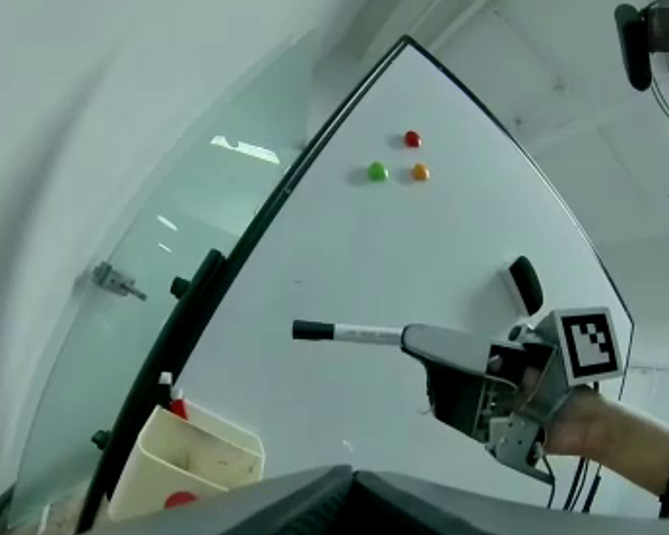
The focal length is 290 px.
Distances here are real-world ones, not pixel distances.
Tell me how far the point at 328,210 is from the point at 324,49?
7.407 feet

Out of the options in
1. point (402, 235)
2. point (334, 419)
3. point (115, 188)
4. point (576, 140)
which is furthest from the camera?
point (576, 140)

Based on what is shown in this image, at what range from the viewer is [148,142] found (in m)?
0.764

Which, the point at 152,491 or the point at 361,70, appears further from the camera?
the point at 361,70

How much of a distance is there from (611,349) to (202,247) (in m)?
1.323

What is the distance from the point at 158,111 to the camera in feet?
2.332

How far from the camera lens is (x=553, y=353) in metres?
0.186

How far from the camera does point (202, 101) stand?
91.6cm

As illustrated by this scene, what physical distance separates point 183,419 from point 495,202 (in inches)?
23.31

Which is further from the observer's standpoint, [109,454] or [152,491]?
[109,454]

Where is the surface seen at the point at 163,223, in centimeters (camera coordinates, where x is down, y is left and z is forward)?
(-17.6, 62.4, 101.9)

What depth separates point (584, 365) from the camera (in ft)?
0.571

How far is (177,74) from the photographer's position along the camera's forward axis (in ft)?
2.229

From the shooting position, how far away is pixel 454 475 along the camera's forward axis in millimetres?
389

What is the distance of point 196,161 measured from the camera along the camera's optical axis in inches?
42.43

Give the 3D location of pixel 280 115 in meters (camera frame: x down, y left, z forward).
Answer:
(-0.780, 0.276, 1.452)

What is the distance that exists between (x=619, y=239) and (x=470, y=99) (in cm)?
311.0

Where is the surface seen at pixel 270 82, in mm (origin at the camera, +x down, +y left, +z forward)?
(-860, 295, 1278)

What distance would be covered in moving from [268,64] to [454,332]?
140.3 centimetres

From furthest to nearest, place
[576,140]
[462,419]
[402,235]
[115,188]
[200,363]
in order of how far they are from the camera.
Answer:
[576,140] > [115,188] > [402,235] > [200,363] > [462,419]

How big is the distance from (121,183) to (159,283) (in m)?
0.449

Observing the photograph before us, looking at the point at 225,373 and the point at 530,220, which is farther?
the point at 530,220

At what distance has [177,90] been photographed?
731 mm
